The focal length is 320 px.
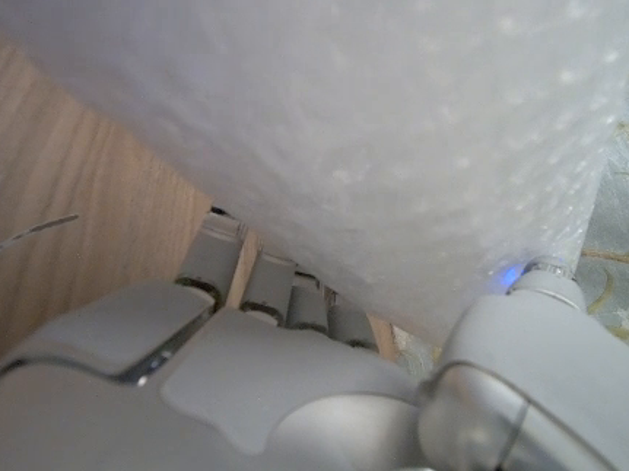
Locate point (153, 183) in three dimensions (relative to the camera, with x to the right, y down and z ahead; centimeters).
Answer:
(-10.4, -3.1, 22.3)

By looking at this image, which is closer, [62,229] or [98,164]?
[62,229]

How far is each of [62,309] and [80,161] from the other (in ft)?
0.25

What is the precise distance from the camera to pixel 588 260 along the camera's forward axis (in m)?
0.40

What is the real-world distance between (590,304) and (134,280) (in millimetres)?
498

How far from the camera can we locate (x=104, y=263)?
176mm

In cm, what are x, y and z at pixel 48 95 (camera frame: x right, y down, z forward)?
(-13.9, -6.7, 18.7)

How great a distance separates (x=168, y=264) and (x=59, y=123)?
0.09m

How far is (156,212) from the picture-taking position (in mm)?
216

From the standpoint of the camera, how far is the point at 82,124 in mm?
196

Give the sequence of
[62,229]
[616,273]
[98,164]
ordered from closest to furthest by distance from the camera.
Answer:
[62,229], [98,164], [616,273]

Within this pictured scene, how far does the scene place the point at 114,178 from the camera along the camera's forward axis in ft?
0.66

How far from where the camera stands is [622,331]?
0.36 meters

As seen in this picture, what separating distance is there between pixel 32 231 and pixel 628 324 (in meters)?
0.55

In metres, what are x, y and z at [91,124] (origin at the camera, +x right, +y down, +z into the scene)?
(-0.127, -0.058, 0.201)

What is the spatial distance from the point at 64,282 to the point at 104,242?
28 mm

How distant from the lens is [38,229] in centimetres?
15.8

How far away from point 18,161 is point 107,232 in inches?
1.76

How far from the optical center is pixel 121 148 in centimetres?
21.3

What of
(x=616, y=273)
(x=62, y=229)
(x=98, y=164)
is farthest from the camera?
(x=616, y=273)

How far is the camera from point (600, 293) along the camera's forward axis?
38.2cm

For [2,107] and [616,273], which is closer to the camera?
[2,107]

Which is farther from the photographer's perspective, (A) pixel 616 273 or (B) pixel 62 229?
(A) pixel 616 273
